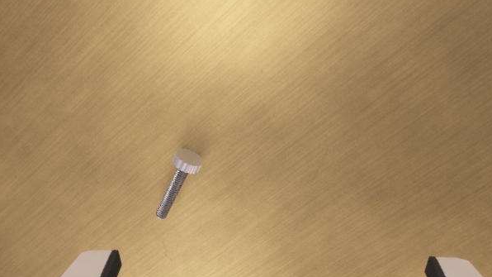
Does the bolt appear on the right-hand side relative to the gripper? Write 1 for yes and 0 for no. 0
to point at the spot at pixel (144, 61) how must the gripper move in left right and up down
No need to be exact. Use a full sentence. Along its own axes, the gripper should go toward the spot at pixel (144, 61) by 0.05 meters left and 0.03 meters up.
aim check on the spot at pixel (286, 223), tolerance 0.02 meters
Write 1 for yes and 0 for no. 0
How much does the wrist need to advance for the fingertips to be even with the bolt? No need to be exact. Use a full sentence. To be level with the bolt, the gripper must still advance 0.05 meters.
After a 0.04 meters push forward along its pointing axis, is the end effector still shy of the spot at pixel (144, 61)? Write 1 for yes and 0 for no. 1
